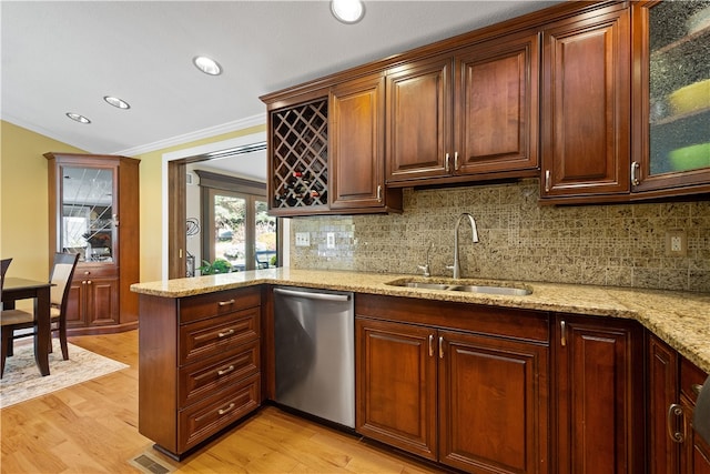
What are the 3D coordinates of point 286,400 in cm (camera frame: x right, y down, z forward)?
(-45, 107, 210)

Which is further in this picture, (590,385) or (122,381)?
(122,381)

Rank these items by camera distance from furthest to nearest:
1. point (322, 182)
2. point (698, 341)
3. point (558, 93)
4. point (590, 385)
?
1. point (322, 182)
2. point (558, 93)
3. point (590, 385)
4. point (698, 341)

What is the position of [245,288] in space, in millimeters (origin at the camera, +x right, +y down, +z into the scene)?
(-692, 323, 2027)

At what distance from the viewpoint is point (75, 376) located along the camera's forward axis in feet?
8.89

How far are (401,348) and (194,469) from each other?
48.2 inches

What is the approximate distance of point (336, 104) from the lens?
2256 millimetres

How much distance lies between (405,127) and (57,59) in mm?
2975

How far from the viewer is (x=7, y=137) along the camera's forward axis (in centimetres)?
376

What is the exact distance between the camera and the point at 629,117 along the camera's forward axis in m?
1.45

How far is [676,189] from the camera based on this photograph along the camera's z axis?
129 cm

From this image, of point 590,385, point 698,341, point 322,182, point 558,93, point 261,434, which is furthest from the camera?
point 322,182

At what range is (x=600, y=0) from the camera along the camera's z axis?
1516mm

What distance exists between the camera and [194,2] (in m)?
1.97

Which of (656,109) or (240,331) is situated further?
(240,331)

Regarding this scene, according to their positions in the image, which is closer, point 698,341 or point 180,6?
point 698,341

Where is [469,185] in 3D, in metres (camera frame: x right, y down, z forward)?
(0.75, -0.34, 2.10)

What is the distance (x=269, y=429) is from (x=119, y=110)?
3.47m

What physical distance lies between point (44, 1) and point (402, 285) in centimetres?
301

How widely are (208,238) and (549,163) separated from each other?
4.90 m

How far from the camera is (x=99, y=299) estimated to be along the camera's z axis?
389 cm

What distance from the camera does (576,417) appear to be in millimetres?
1289

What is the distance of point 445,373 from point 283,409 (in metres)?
1.24
